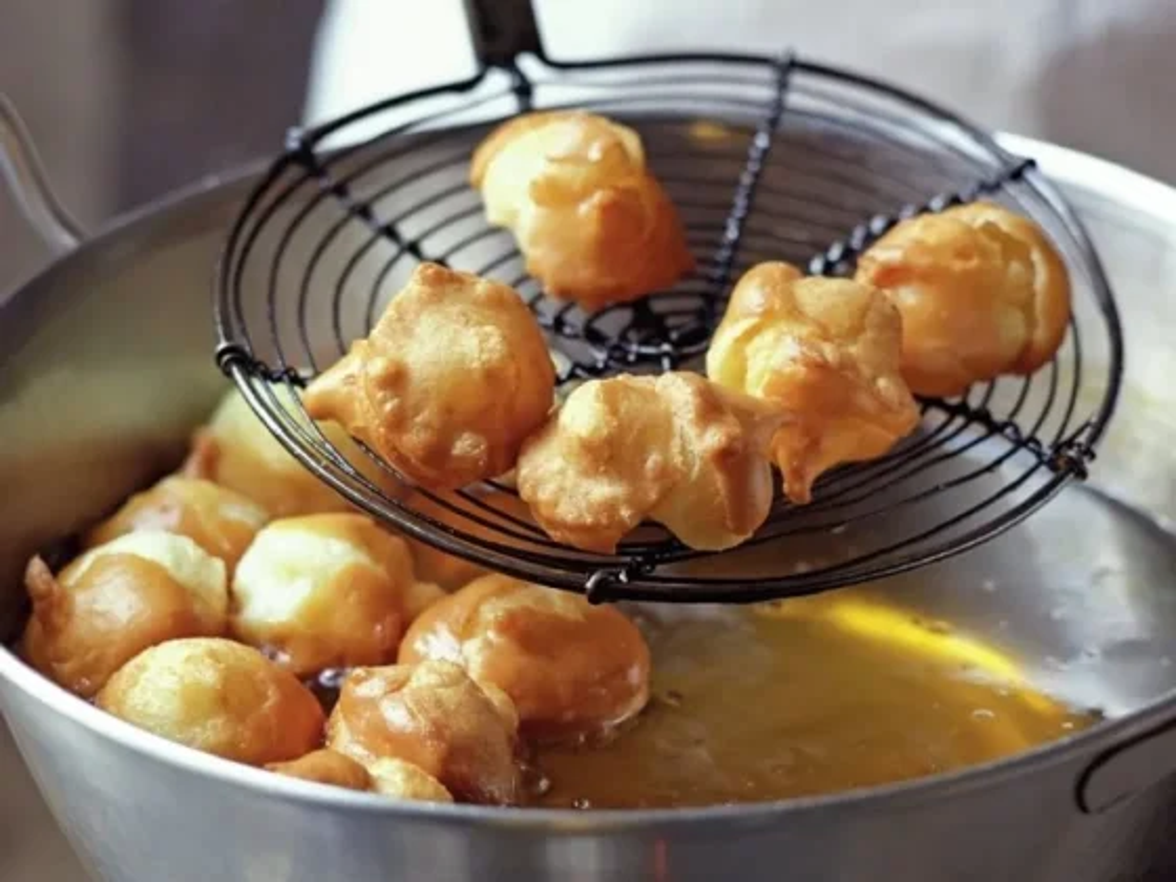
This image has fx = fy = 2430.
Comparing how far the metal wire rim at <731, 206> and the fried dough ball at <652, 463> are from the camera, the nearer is the fried dough ball.
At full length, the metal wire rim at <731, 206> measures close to 19.4 cm.
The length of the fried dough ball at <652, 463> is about 4.2 cm.
